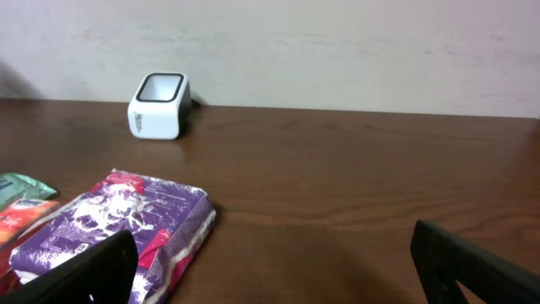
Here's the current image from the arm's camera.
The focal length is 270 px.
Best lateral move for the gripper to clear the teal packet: right.
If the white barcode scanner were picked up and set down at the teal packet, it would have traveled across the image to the left.
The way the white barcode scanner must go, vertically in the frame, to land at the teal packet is down.
